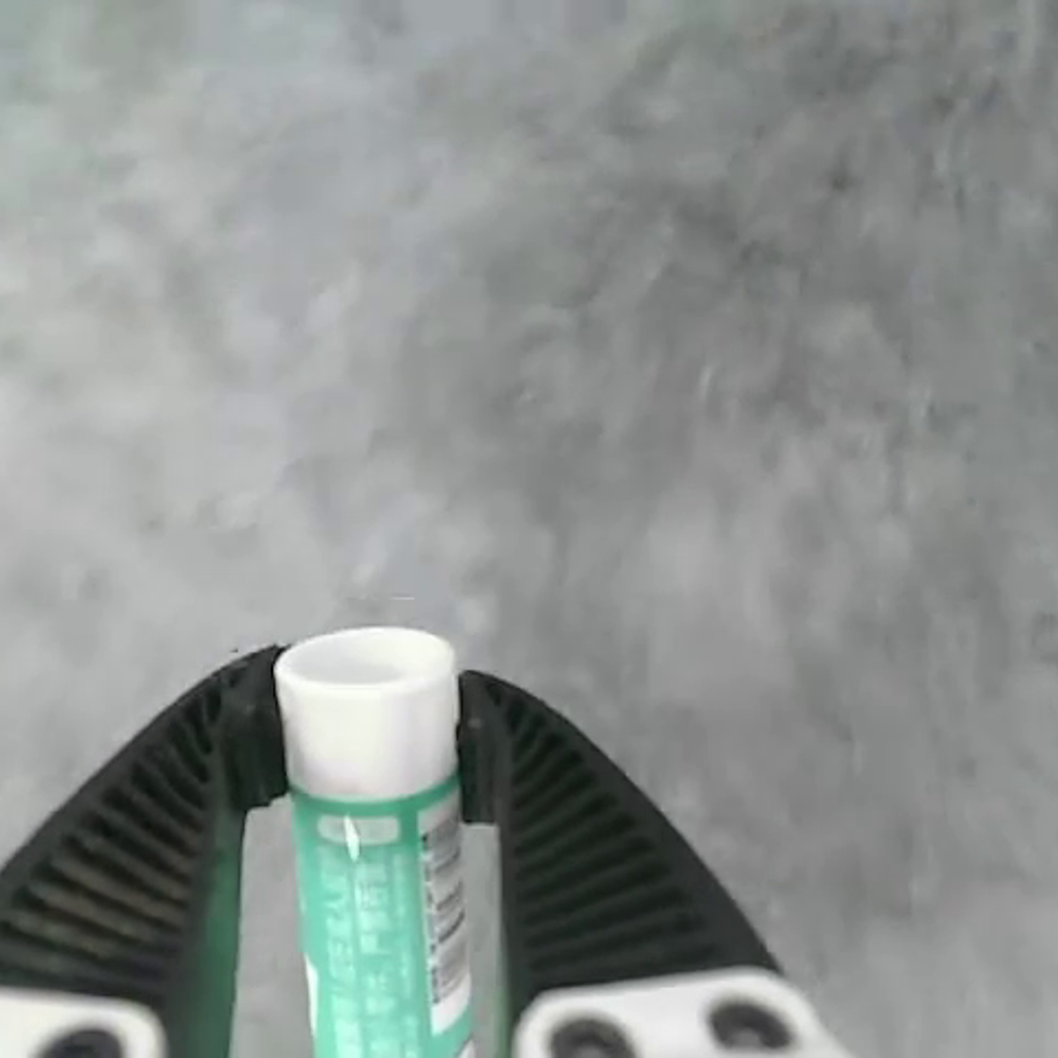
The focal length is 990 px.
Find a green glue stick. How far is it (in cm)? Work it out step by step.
Pixel: (366, 1001)
Endpoints: (296, 849), (459, 840)
Size in the image = √((459 - 296)² + (849 - 840)²) = 163 px
Actual size ≈ 2.0 cm
Distance from the camera = focal length · actual size / size in the image = 990 · 2.0 / 163 = 12.1 cm
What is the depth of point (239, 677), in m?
0.13
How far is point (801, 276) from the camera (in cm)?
14.5
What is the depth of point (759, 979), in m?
0.08
